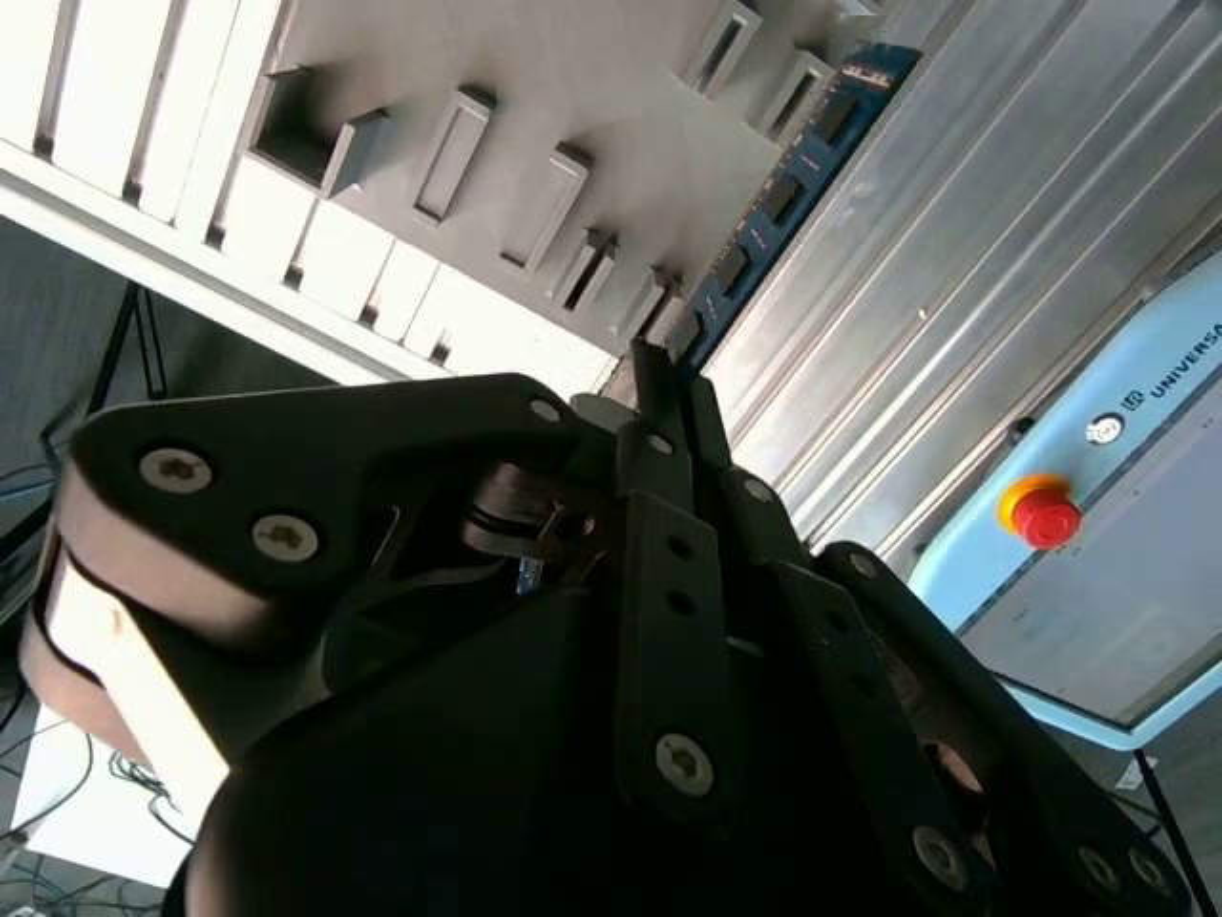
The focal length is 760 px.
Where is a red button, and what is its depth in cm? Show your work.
Pixel: (1045, 516)
Edges: (1023, 496), (1068, 540)
Span in pixels = sqrt((1068 - 1023)**2 + (540 - 496)**2) = 63 px
True span ~ 3.1 cm
Depth = focal length * true span / span in pixels = 760 * 3.1 / 63 = 37.4 cm
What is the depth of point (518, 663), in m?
0.077
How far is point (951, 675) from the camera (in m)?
0.105
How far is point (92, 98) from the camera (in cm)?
33.0
